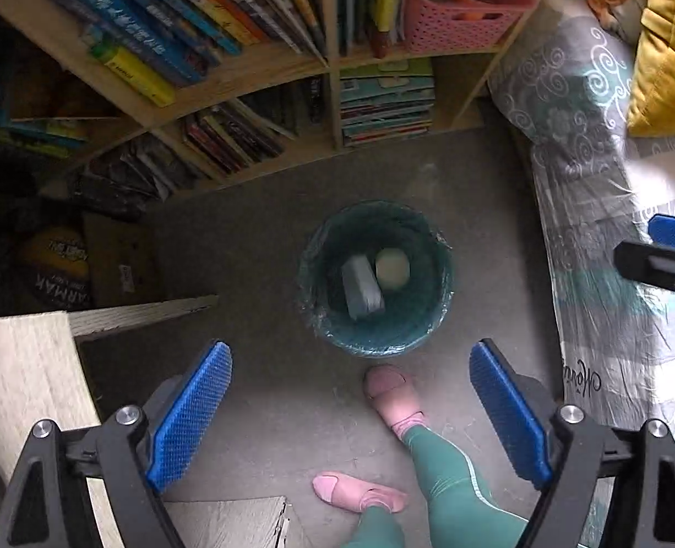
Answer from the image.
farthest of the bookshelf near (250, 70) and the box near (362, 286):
box
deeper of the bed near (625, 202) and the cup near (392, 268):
cup
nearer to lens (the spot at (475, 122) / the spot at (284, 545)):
spot at (284, 545)
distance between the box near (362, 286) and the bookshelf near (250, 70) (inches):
17.9
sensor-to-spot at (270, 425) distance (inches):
30.8
